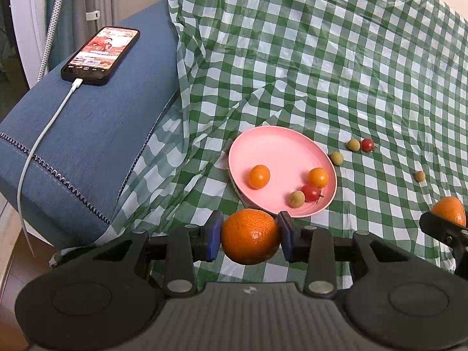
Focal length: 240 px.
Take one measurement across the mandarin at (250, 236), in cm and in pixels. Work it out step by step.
True span ~ 3.1 cm
Opposite edges: (250, 208), (250, 265)
Span in pixels = 265 - 208 = 57 px
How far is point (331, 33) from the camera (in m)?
0.584
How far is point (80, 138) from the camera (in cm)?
21.3
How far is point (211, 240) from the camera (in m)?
0.099
